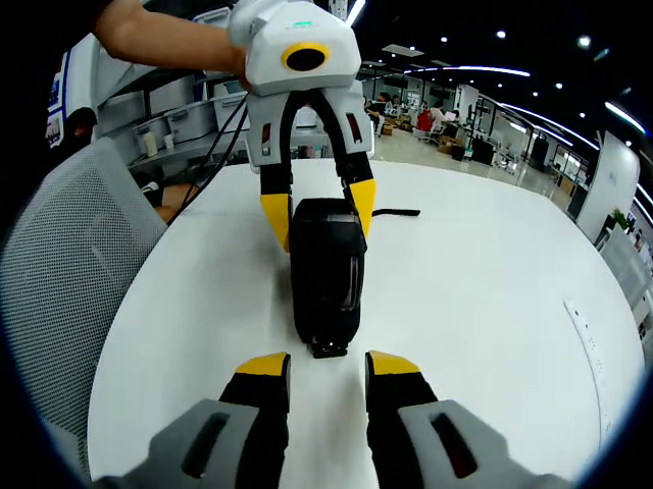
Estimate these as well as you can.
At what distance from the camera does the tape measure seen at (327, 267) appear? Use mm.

The distance from the camera to the tape measure seen at (327, 267) is 114 millimetres.

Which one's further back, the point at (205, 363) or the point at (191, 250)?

Between the point at (205, 363) and the point at (191, 250), the more distant from the lens is the point at (191, 250).

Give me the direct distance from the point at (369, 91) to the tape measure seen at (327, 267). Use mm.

A straight line from the point at (369, 91) to the tape measure seen at (327, 267) would be 5932 millimetres long.

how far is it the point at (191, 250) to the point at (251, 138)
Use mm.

Between the point at (191, 250) and the point at (251, 138), the distance is 152 millimetres.

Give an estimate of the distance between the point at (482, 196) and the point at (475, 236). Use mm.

The distance separating the point at (482, 196) and the point at (475, 236) is roughly 199 millimetres.

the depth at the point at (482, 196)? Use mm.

The point at (482, 196) appears at a camera distance of 372 millimetres.

